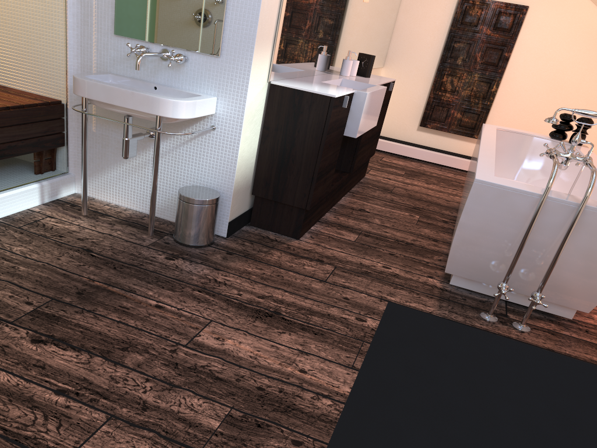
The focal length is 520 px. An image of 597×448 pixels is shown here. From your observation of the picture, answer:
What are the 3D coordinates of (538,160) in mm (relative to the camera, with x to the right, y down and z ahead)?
(1905, -665, 4092)

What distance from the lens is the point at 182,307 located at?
2186 mm

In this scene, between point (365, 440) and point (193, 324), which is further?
point (193, 324)

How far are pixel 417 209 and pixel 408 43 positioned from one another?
7.73 feet

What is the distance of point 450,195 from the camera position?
14.9 feet

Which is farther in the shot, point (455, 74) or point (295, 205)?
point (455, 74)

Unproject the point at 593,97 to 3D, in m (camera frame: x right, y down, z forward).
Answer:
(2.88, -1.43, 5.05)

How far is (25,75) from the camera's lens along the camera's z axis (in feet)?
8.41

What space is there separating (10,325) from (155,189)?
37.1 inches

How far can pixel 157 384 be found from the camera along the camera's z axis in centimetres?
175

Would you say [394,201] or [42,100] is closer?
[42,100]

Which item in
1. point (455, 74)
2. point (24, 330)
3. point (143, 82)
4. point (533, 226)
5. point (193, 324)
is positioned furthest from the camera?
point (455, 74)

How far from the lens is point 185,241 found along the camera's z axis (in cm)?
271

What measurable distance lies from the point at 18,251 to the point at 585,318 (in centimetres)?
285

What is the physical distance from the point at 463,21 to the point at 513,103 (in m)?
0.97

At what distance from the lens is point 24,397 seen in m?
1.59

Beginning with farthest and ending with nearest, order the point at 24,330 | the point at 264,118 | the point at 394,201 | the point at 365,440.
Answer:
the point at 394,201 > the point at 264,118 > the point at 24,330 > the point at 365,440

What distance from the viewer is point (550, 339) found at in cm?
247

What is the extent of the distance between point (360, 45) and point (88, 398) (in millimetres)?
3617

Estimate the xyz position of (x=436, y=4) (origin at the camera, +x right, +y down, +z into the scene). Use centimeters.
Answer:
(140, -243, 524)

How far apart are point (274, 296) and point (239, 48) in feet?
3.93

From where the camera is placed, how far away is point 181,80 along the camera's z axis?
8.68 feet

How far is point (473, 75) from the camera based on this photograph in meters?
5.27
